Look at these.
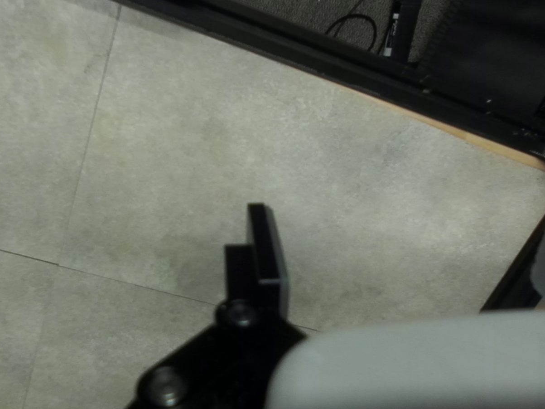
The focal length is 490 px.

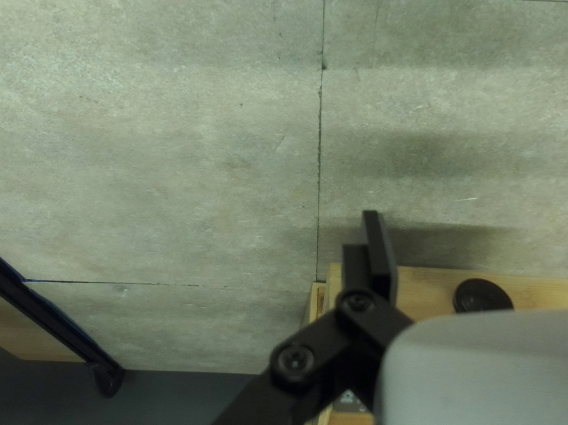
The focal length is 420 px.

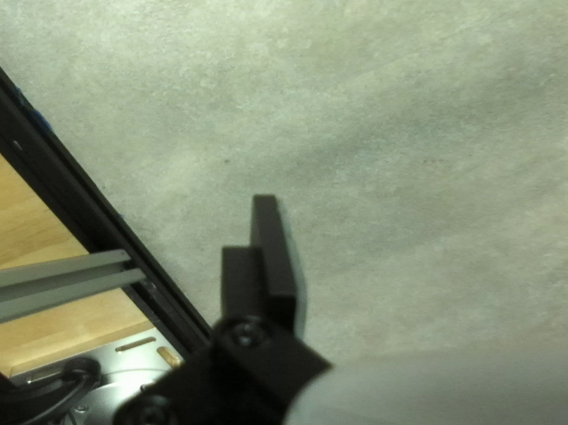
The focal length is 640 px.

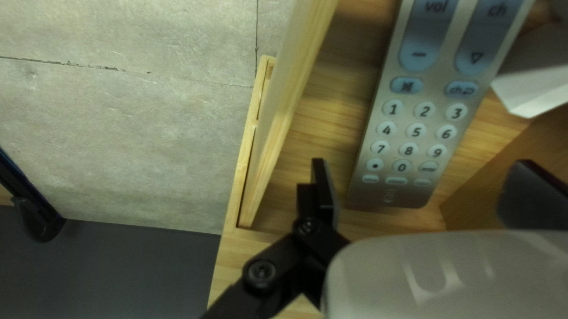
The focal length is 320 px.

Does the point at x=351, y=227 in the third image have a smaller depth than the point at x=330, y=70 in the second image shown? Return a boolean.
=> False
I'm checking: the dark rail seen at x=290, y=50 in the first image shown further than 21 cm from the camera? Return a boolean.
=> True
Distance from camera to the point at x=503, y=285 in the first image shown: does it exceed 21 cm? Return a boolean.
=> True
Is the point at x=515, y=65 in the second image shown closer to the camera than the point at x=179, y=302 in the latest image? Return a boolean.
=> True
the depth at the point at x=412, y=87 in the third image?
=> 32 cm.
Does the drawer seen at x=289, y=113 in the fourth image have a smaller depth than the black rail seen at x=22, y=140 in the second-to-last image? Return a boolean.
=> True
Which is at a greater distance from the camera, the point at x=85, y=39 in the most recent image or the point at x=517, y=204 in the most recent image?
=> The point at x=85, y=39 in the most recent image.
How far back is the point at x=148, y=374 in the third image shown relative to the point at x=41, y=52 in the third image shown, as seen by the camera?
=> 17 cm.
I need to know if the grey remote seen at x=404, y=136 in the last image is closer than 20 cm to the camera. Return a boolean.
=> True
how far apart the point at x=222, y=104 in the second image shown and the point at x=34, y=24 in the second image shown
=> 10 cm.
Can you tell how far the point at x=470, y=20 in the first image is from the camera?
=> 99 cm.
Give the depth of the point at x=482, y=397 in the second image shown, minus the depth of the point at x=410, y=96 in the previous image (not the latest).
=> -26 cm.
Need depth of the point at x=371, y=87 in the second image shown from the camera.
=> 23 cm.
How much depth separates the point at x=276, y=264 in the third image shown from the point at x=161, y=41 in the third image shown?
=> 17 cm.
